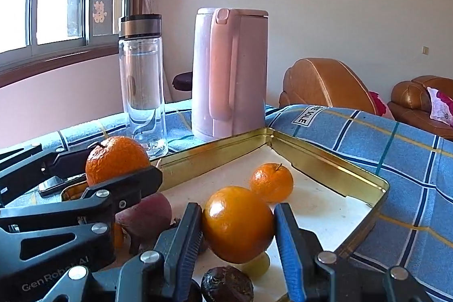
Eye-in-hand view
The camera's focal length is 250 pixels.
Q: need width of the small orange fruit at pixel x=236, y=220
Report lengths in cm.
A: 3.2 centimetres.
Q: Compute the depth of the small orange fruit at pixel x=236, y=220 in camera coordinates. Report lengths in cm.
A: 10.3 centimetres.
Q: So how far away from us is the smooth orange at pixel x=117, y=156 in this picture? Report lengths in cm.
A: 14.0 centimetres.
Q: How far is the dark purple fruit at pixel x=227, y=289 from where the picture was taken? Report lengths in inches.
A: 5.5 inches.
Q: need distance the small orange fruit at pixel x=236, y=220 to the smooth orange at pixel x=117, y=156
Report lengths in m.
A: 0.086 metres.
